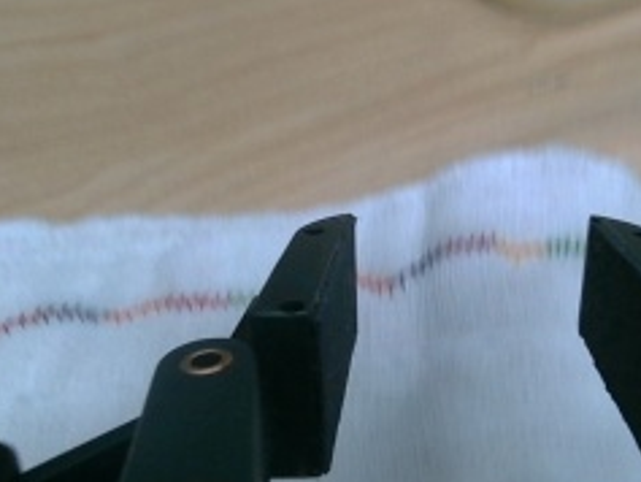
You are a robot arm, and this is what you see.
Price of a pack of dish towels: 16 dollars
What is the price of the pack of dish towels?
16 dollars
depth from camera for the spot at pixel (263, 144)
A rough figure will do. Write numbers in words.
One hundred seventy-seven millimetres.
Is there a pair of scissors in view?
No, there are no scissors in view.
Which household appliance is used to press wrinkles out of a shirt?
An iron
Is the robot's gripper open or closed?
Open
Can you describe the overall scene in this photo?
A white cloth with a wavy line of multicoloured stitching lies on a light wood-grain surface. Black gripper parts reach in from the bottom and right of the view. The picture is somewhat blurry.
